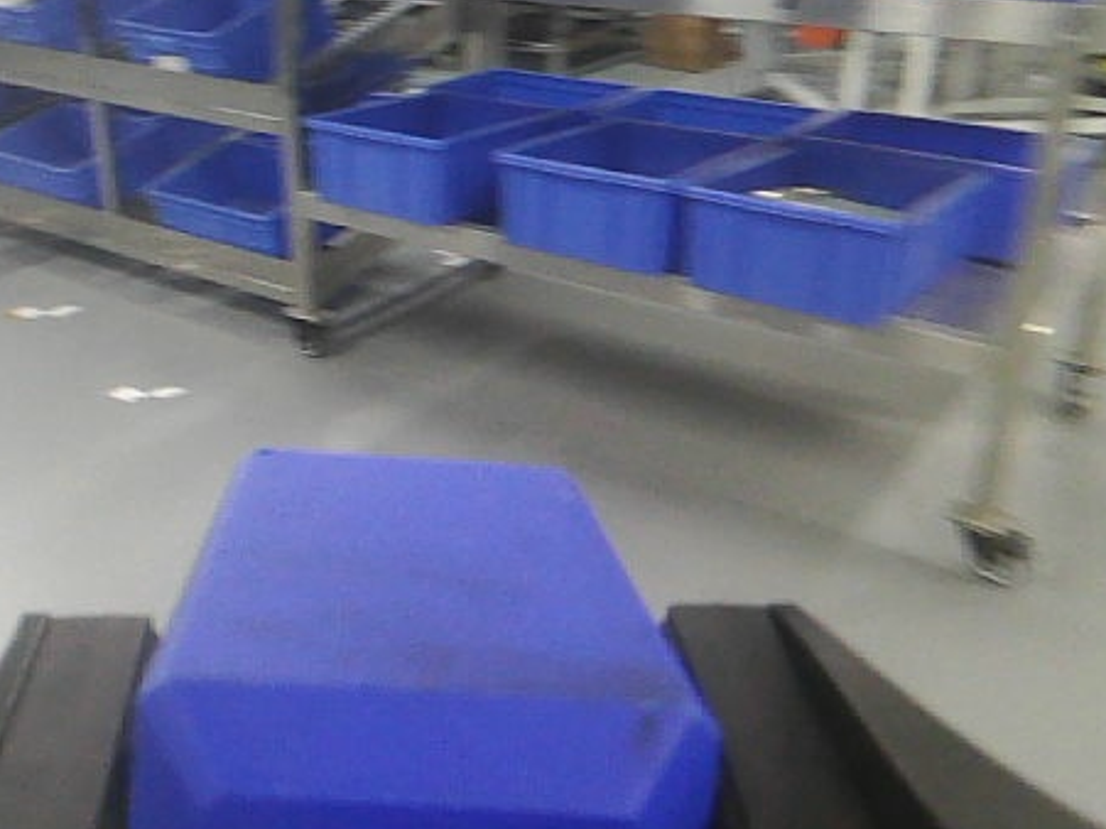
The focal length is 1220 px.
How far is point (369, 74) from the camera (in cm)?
269.3
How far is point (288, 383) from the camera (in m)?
2.502
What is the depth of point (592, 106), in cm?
246.5
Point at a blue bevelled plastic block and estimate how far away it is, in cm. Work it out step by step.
Pixel: (423, 722)
Edges: (136, 721), (709, 721)
Size in pixels = 709 - 136 = 573 px
Physical size ≈ 4.2 cm
Distance from the camera = focal length · physical size / size in pixels = 1220 · 4.2 / 573 = 8.9 cm
